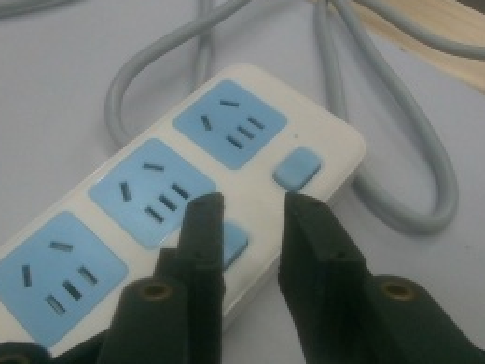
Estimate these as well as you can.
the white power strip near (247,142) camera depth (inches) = 6
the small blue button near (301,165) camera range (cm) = 15
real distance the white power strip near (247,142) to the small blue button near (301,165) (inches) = 1
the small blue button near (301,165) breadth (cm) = 1
